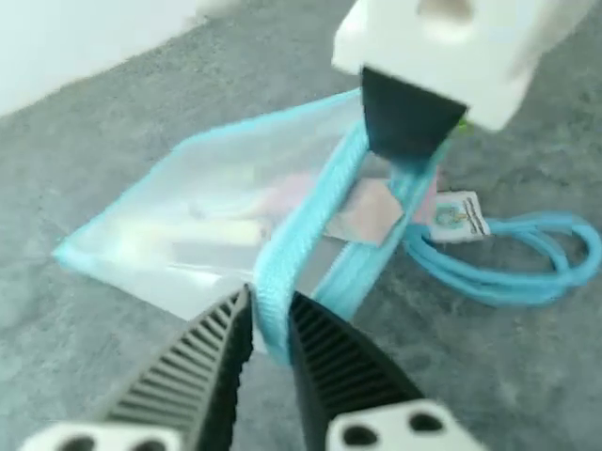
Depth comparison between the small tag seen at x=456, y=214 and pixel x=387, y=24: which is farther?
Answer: The small tag seen at x=456, y=214
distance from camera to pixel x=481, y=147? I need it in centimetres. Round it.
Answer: 25 cm
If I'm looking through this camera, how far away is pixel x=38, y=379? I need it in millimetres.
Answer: 231 mm
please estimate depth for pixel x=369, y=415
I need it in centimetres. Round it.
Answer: 7 cm
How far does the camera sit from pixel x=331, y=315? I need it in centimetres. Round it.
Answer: 11 cm
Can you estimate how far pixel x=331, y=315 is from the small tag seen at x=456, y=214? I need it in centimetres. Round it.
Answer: 14 cm
